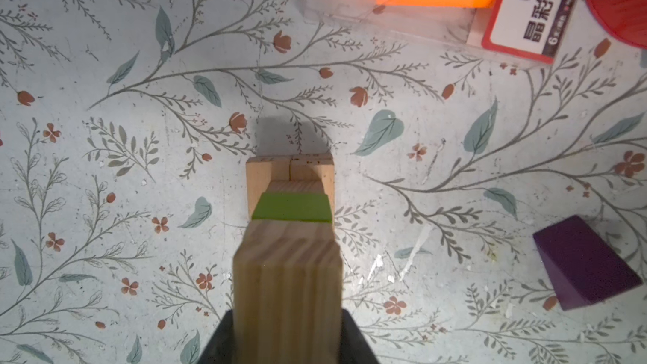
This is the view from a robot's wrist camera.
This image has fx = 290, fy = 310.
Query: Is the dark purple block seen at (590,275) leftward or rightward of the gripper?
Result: right
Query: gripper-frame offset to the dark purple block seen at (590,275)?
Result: right: 17.8 centimeters / down: 4.1 centimeters / forward: 5.8 centimeters
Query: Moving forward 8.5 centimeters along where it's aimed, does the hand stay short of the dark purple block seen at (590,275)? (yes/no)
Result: no
